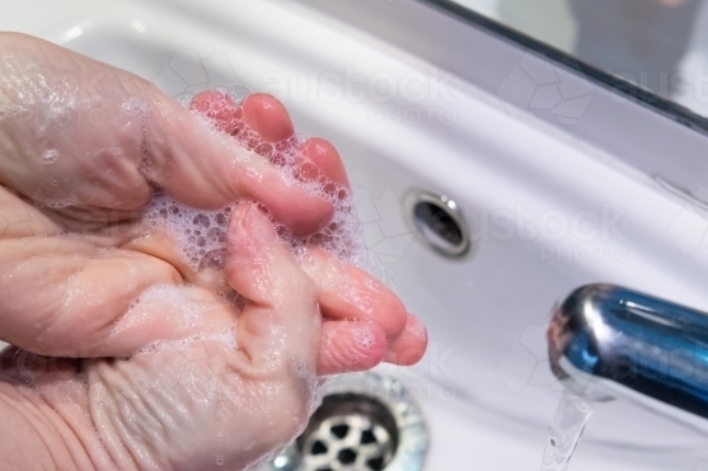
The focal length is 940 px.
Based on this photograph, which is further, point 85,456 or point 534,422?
point 534,422

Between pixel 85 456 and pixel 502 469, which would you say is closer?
pixel 85 456

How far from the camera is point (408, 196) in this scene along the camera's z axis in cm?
47

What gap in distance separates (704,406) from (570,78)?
0.21 m

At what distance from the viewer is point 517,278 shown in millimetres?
456

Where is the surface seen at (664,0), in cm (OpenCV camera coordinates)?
(14, -11, 46)

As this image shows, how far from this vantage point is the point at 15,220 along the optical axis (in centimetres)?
36

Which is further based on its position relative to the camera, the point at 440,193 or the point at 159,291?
the point at 440,193

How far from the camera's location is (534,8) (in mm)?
472

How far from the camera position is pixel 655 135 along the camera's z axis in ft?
1.43

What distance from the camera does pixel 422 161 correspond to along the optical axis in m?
0.46

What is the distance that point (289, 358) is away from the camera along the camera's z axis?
1.14ft

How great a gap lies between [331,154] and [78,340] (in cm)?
13

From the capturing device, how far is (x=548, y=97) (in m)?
0.46

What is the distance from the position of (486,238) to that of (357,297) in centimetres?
10

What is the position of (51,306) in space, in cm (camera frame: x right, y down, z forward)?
(-12, 3, 36)

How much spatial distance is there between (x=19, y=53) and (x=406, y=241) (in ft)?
0.70

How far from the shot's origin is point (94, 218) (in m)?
0.39

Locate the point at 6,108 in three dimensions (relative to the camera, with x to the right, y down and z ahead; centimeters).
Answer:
(-13, -5, 36)

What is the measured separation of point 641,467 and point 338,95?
23 cm

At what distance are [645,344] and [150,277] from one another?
0.67 feet
